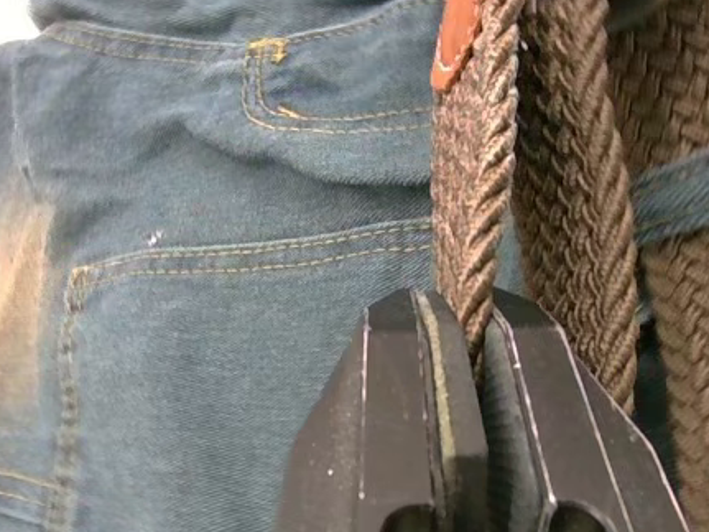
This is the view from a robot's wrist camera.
Which one's nearer, point (461, 247) or point (129, 43)?
point (461, 247)
Measure how far point (568, 358) and point (499, 368) are from each other. In cm, please.
0.8 centimetres
Tell me the distance from the camera to point (568, 358). In cm, please.
7.0 centimetres
Let me know whether point (321, 312) is farther from the camera than 38 centimetres. Write 1 for yes and 0 for no.
0
is the camera less than 43 centimetres away from point (175, 246)
Write 1 for yes and 0 for no.
1
